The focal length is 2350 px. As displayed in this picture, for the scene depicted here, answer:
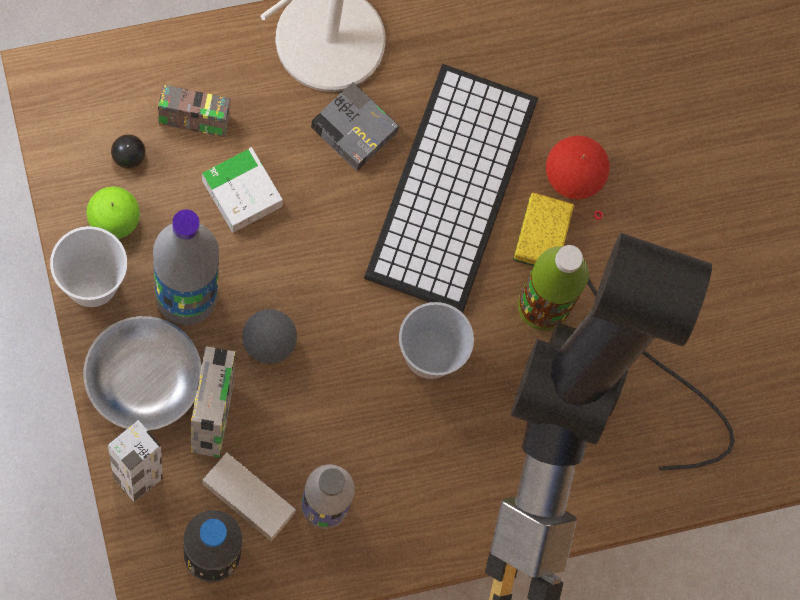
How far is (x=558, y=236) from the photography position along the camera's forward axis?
2922 mm

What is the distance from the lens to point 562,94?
300.2 cm

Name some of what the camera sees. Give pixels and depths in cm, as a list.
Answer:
- box [354, 126]: 293.6 cm
- bottle [327, 496]: 270.2 cm

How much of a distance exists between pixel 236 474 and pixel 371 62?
0.561 m

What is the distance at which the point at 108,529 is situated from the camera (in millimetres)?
2804

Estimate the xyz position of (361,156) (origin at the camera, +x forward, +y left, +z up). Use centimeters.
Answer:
(292.6, 4.8, 17.9)

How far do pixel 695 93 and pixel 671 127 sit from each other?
0.057 meters

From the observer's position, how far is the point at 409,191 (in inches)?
115.51

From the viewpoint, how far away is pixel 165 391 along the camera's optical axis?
112.22 inches

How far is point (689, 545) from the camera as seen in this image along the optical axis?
352.3 centimetres

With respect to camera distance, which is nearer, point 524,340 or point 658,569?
point 524,340

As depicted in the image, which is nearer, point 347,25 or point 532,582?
point 532,582

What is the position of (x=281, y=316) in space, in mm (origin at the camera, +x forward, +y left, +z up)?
(2832, 143, -20)

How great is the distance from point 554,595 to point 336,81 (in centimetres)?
78.8

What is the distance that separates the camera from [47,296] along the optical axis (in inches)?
139.40

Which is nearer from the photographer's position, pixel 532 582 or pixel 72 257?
pixel 532 582

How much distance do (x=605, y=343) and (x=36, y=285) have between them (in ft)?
4.674

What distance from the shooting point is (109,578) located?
3.436 m
